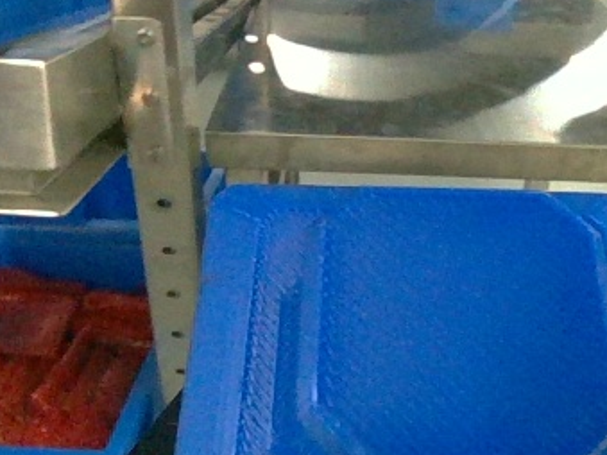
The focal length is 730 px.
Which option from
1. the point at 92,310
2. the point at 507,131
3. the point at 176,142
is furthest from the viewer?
the point at 92,310

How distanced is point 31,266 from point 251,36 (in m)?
0.501

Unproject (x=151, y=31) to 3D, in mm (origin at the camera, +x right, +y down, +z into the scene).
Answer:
(-114, -149, 553)

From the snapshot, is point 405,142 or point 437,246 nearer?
point 437,246

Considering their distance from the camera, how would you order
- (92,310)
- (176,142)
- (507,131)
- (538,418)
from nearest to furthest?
(538,418) < (176,142) < (507,131) < (92,310)

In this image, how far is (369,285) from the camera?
0.217 feet

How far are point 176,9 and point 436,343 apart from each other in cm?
52.7

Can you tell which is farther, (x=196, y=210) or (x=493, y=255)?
(x=196, y=210)

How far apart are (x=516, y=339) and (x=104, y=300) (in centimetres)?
104.2

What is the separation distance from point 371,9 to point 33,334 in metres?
0.660

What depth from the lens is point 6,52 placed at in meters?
0.486

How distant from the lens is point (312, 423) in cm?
6.1

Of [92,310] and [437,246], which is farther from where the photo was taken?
[92,310]

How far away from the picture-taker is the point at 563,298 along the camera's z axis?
6.5cm

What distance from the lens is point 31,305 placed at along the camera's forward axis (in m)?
1.059

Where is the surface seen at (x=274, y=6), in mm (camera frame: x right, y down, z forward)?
(-41, -323, 1056)

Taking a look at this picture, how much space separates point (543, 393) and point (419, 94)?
746mm

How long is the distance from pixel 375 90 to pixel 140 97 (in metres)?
0.295

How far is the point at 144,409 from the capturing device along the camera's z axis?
29.98 inches

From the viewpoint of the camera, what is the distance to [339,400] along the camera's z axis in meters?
0.061

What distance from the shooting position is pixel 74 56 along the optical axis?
48.6 cm

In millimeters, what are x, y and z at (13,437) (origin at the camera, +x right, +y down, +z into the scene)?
(-332, 243, 853)

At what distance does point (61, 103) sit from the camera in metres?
0.469
